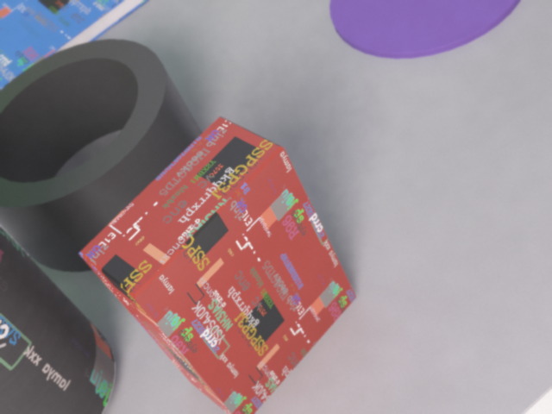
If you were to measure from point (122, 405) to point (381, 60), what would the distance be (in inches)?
7.82

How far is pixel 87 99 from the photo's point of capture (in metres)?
0.422

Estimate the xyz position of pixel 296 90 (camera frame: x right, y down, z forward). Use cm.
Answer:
(1.0, -5.7, 41.3)

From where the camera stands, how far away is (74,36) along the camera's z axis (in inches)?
19.39

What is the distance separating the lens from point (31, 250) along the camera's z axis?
1.260 feet

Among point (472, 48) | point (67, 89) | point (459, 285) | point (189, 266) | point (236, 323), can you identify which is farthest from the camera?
point (67, 89)

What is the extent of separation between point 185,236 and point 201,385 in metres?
0.075

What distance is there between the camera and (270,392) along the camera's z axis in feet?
1.014

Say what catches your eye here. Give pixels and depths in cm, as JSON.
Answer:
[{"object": "box", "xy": [226, 266], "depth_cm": 26.5}]

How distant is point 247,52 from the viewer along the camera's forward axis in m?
0.444

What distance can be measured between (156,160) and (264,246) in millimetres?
105

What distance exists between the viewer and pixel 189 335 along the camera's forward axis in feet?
0.873

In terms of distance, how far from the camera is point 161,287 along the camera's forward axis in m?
0.249

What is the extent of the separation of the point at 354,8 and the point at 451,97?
8.5 centimetres

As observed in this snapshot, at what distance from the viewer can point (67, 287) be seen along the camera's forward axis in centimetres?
38.1

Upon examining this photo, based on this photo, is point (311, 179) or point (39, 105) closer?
point (311, 179)

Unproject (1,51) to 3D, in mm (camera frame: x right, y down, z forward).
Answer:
(-165, -93, 509)

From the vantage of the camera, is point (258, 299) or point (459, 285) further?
point (459, 285)
